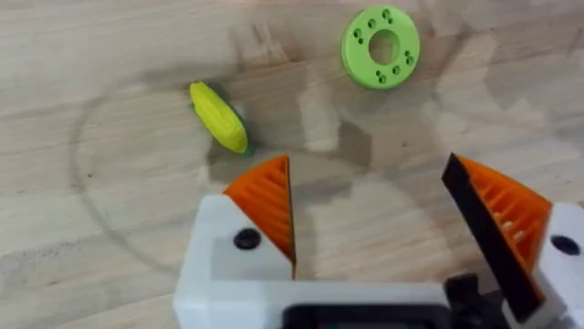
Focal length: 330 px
Query: Along the viewing direction, how far away is point (163,158) in cm?
Result: 32.3 centimeters
Query: Looking at this photo, what's the depth of point (328,222) in cm?
Result: 35.3 centimeters
Query: distance from camera to point (110,85) in cm?
Result: 31.4 centimeters
Query: distance point (328,222) and point (288,90)
Report lengths in cm.
Result: 14.5 centimeters
Query: Need depth of point (288,90) from the camera. Report lengths in cm.
Result: 34.3 centimeters
Query: What's the range from the camera to point (46,44) in cm?
Result: 30.3 centimeters
Query: For this image, determine the depth of point (260,97). Report lengths in cm.
Result: 33.8 centimeters
Query: Distance, point (260,97) to point (163,158) in cm?
Result: 11.3 centimeters
